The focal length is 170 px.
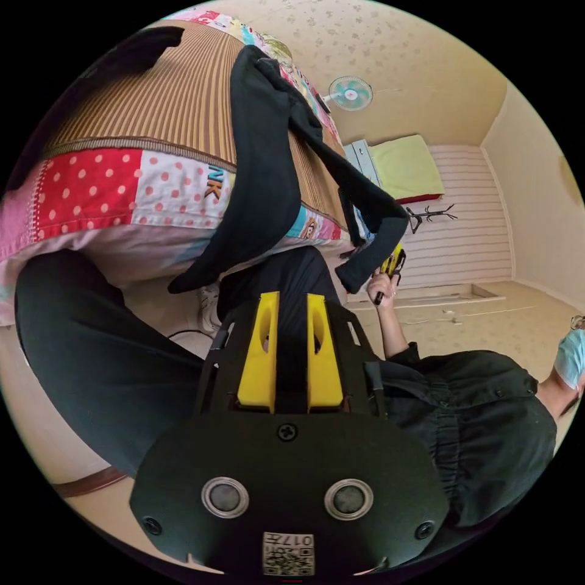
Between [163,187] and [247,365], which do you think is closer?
[247,365]

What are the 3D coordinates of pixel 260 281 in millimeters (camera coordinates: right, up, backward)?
(-95, 49, -484)

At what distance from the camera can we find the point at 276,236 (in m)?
0.294

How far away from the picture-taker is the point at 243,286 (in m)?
0.495

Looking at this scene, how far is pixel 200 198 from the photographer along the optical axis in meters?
0.155

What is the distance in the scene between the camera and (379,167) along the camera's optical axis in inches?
64.47

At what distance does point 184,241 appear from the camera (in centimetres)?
20.1

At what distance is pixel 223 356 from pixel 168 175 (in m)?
0.172

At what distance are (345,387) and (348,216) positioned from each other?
0.844 m

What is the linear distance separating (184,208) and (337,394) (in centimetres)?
20.7

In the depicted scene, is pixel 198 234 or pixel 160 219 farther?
pixel 198 234

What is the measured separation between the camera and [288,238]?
36.7 cm

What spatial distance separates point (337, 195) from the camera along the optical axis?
2.288ft

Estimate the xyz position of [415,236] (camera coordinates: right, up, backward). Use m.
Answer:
(1.685, 0.871, -1.956)

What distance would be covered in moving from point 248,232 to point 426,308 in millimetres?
1830

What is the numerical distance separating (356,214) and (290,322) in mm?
631

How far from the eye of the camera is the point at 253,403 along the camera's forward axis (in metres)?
0.060

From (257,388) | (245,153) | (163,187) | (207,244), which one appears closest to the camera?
(257,388)

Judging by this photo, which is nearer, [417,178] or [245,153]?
[245,153]

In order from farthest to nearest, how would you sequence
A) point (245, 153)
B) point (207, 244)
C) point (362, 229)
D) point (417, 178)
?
1. point (417, 178)
2. point (362, 229)
3. point (207, 244)
4. point (245, 153)

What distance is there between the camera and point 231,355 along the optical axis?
7.7 cm

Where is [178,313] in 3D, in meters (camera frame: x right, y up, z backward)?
(-0.492, -0.062, -0.642)

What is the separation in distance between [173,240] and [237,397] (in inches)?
8.42
